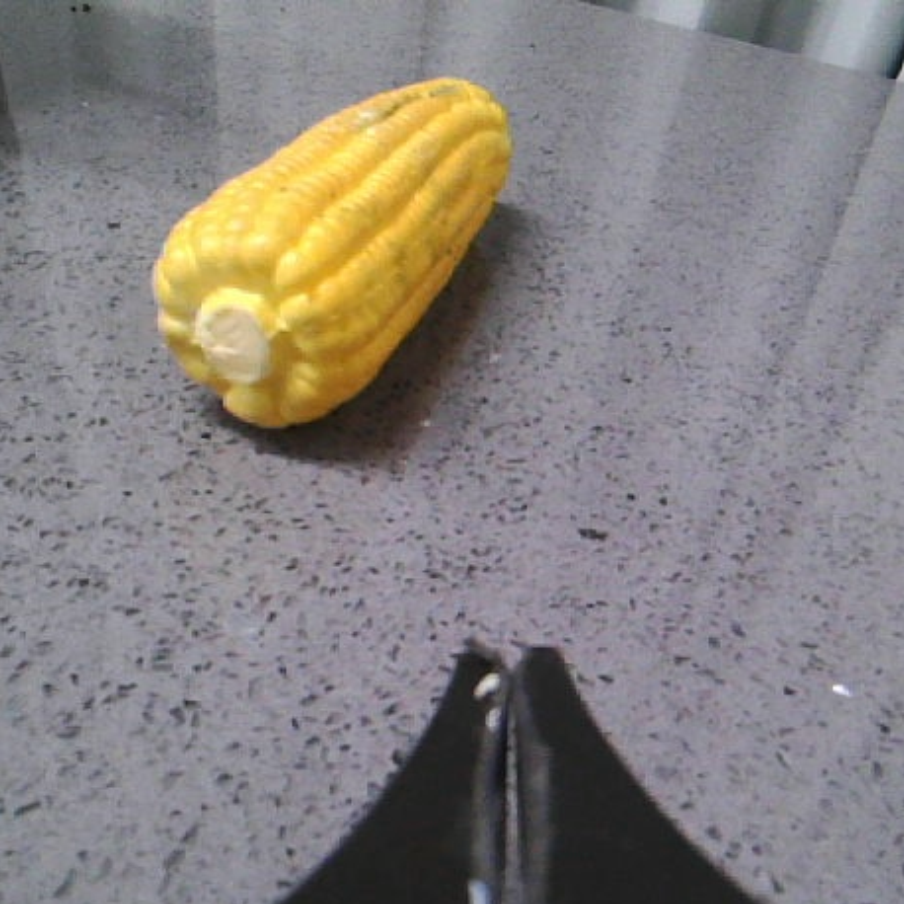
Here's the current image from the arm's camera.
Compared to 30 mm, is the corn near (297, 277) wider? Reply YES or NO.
YES
